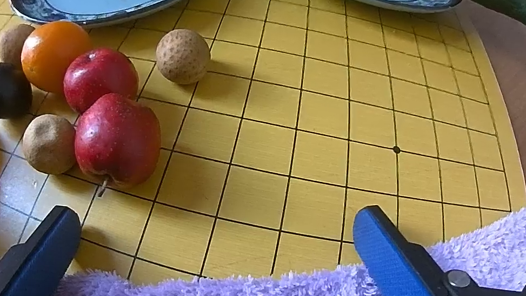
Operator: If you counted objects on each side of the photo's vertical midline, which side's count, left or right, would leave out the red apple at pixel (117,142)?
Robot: Right.
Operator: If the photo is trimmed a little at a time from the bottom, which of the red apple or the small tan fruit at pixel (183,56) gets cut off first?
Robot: The red apple.
